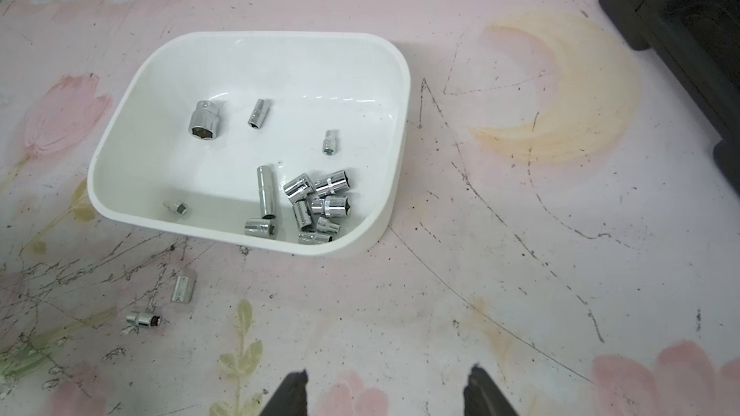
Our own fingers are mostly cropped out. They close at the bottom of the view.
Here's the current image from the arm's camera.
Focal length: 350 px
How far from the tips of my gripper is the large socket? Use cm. It measures 31.1 cm.
